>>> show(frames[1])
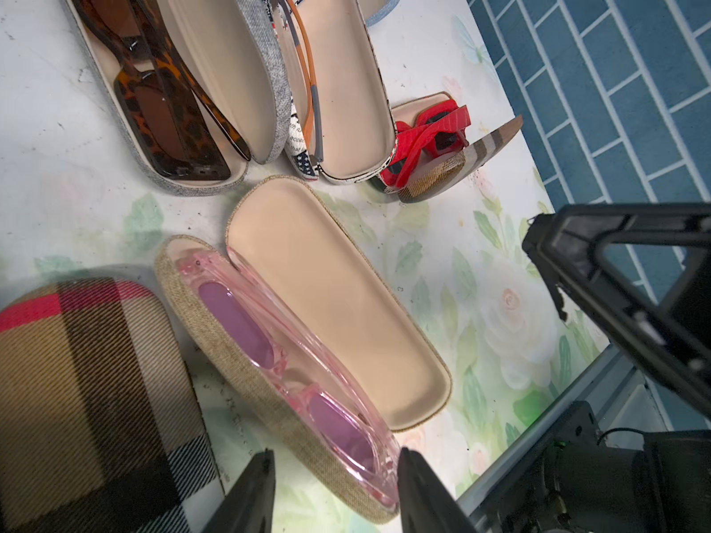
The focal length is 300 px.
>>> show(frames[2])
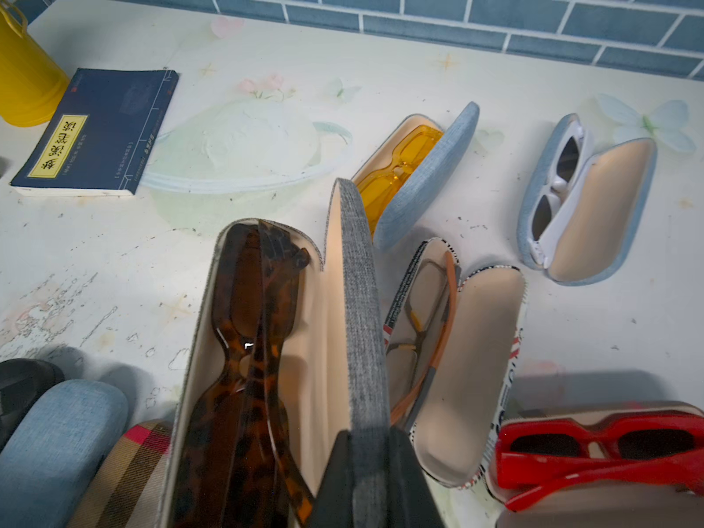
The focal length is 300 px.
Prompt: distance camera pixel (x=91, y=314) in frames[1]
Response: About 10.9 cm

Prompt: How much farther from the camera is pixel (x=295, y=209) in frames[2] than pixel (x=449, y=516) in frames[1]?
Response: 26.8 cm

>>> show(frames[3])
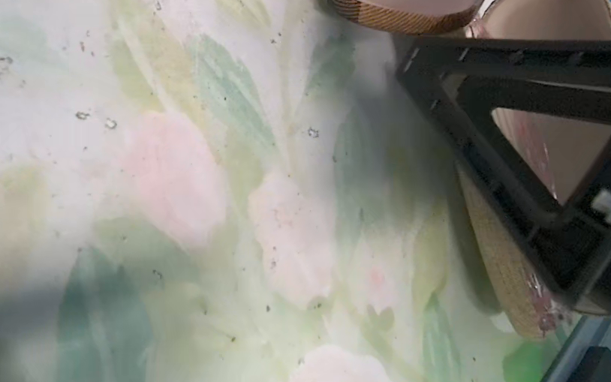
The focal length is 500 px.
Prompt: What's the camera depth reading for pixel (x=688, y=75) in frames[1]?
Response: About 41.0 cm

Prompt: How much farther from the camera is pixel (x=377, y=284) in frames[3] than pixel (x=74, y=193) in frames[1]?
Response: 6.9 cm

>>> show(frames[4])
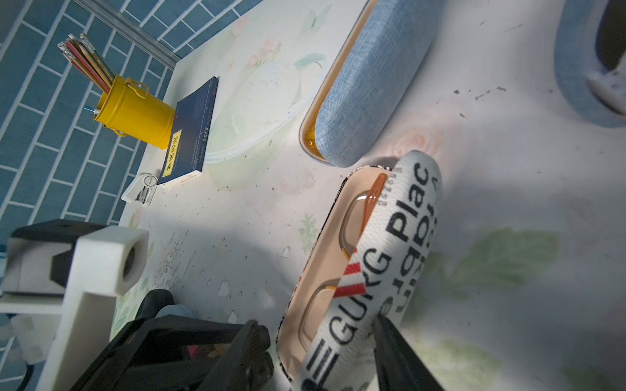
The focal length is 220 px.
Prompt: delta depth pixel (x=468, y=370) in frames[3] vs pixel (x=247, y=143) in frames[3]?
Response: About 8.2 cm

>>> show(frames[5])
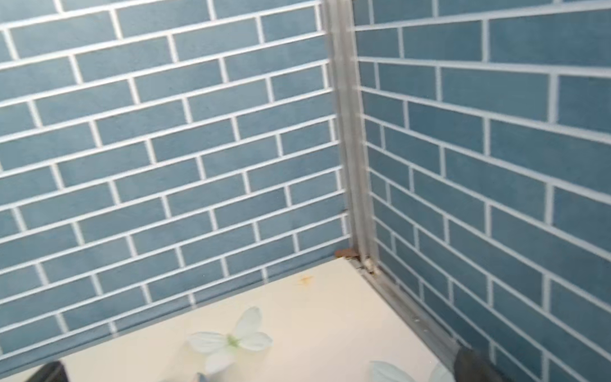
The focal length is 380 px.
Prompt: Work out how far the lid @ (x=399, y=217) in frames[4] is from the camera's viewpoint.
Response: About 9.1 cm

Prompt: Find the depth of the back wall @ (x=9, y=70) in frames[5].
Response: About 42.7 cm

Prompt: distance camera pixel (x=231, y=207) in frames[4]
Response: About 29.6 cm

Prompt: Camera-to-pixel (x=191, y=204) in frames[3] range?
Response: About 15.1 cm

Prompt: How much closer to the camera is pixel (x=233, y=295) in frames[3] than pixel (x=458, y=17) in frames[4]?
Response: 2.4 cm

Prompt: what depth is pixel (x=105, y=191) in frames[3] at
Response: About 13.1 cm

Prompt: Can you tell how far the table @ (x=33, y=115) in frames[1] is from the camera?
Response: About 14.2 cm

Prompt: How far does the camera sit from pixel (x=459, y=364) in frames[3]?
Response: About 24.6 cm

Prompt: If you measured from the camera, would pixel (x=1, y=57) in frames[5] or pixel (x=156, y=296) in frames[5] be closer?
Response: Pixel (x=1, y=57) in frames[5]

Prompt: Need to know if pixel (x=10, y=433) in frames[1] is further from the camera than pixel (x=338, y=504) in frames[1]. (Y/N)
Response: N

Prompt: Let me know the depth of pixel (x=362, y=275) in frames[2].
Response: About 10.5 cm

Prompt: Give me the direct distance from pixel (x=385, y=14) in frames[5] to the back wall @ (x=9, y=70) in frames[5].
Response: About 48.2 cm

